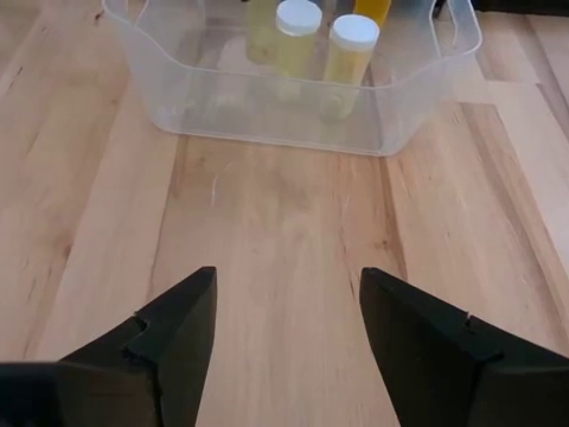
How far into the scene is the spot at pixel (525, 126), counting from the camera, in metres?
Roughly 0.293 metres

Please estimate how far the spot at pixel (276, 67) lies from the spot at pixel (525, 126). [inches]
Roughly 7.4 inches

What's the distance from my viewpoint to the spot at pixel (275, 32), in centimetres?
Roughly 23.2 centimetres

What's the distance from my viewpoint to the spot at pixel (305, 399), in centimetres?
Roughly 17.5 centimetres

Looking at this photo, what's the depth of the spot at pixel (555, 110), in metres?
Roughly 0.305 metres

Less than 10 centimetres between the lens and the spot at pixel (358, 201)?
No

